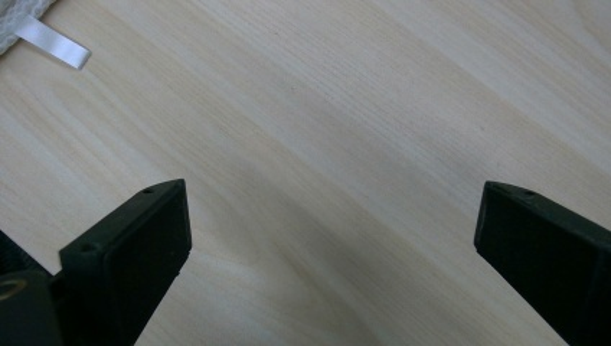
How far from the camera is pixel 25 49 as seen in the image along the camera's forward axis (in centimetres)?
15.1

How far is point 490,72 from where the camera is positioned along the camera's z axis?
147mm

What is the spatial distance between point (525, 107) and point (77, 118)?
21.1cm

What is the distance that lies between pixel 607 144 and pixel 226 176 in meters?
0.175

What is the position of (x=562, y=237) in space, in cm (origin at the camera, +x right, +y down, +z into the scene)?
(5.4, 1.3, 6.5)

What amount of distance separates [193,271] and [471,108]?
0.147 m

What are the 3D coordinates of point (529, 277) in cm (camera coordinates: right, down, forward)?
(5.3, 2.5, 7.3)

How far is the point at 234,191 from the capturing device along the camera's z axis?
142mm

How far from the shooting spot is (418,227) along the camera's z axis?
14.0cm

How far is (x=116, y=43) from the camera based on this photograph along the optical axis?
0.150m

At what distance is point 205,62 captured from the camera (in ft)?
0.490

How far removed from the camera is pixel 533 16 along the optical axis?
15.0cm

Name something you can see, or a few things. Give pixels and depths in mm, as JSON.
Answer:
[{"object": "label", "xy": [49, 42], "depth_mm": 149}]

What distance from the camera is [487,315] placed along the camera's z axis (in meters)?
0.135

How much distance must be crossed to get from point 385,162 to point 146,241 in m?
0.105
